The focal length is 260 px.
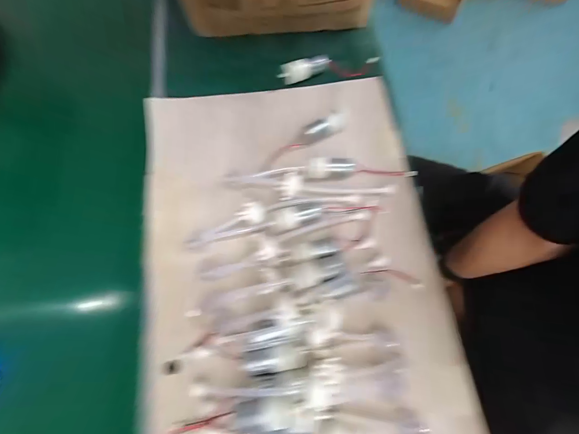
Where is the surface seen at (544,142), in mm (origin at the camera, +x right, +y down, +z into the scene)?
(1182, -345, 1219)

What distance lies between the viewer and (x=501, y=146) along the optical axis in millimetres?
1285

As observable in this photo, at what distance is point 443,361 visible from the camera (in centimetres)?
28.4

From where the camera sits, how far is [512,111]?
1.227 m

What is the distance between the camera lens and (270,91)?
386mm

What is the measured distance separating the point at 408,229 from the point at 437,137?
48.66 inches

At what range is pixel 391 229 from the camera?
0.324 metres

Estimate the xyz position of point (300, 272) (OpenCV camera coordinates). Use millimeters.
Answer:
(12, 60, 284)

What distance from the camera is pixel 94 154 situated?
0.614 meters

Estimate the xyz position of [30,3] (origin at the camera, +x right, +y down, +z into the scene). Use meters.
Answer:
(-0.586, -0.484, 0.596)

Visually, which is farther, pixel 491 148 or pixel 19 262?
pixel 491 148

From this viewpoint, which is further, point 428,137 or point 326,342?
point 428,137

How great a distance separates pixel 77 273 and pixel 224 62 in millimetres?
571

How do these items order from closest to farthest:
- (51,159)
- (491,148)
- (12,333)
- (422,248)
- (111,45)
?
1. (422,248)
2. (12,333)
3. (51,159)
4. (111,45)
5. (491,148)

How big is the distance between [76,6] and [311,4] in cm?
60.9

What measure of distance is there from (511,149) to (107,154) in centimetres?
164.9

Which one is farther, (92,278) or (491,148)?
(491,148)

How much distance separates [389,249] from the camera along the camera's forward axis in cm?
31.5

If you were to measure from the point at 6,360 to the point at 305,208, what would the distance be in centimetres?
61.4

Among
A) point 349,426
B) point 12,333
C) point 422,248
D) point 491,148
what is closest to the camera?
point 349,426

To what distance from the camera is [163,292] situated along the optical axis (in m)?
0.284

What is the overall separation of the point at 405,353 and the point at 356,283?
0.291ft

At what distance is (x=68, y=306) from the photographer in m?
0.573
